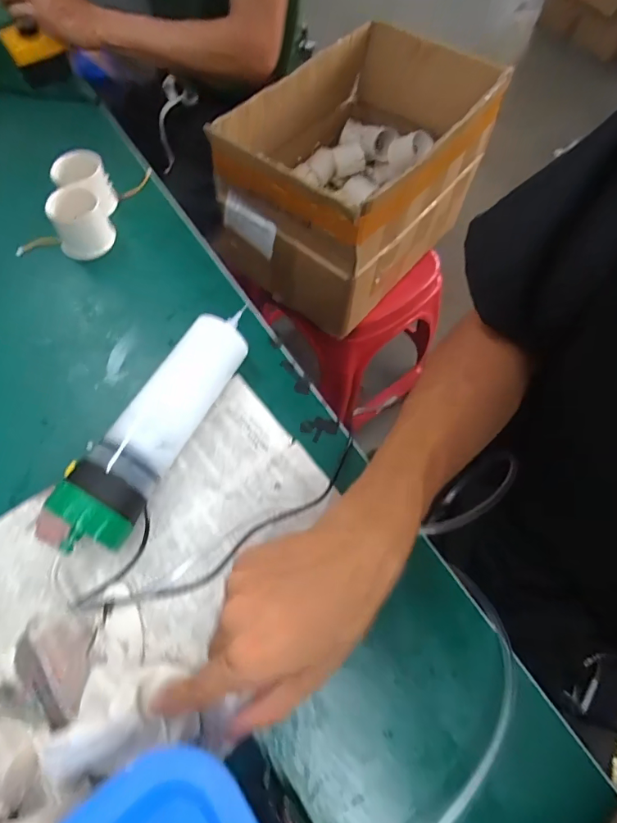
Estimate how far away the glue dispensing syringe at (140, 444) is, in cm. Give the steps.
Edge pixels: (222, 319), (64, 551)
True size ≈ 22.3 cm
Size in the image = sqrt((222 - 64)^2 + (551 - 319)^2) = 281 px
Focal length ≈ 460 px
Distance = focal length * true size / size in the image = 460 * 22.3 / 281 = 36.5 cm
